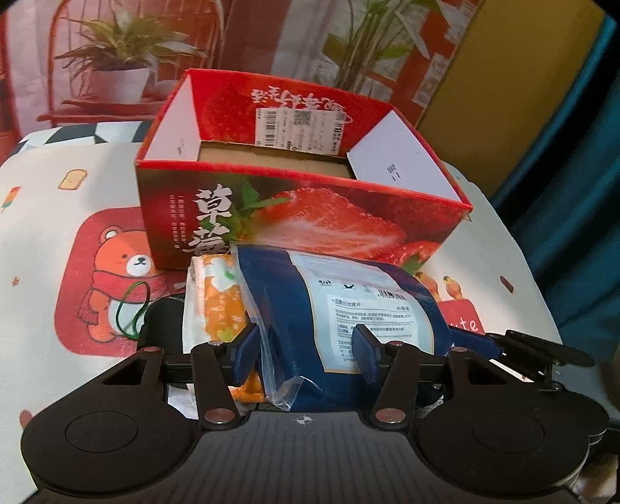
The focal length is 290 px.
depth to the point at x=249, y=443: 5.1 cm.
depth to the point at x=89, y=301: 22.2 cm.
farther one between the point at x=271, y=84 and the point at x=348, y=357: The point at x=271, y=84.
